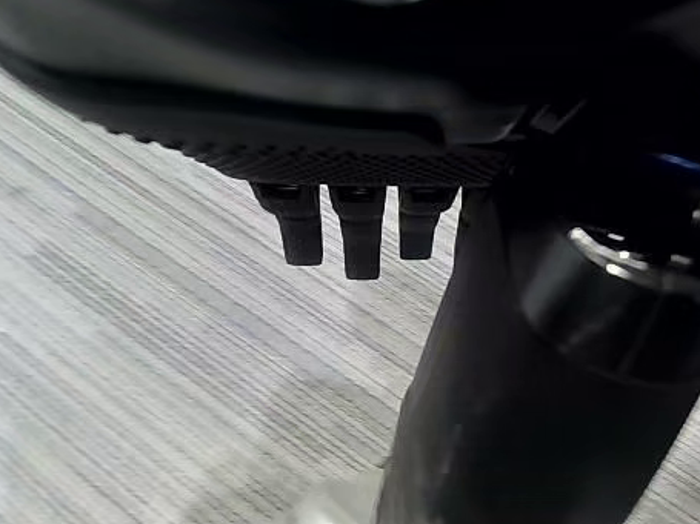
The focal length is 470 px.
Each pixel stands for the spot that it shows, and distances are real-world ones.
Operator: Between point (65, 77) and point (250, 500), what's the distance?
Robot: Around 51.3 cm.
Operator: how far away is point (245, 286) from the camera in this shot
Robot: Around 56.9 cm.
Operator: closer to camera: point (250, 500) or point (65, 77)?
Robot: Point (65, 77).
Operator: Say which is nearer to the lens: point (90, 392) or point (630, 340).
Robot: Point (630, 340).
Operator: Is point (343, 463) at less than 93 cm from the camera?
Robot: Yes.
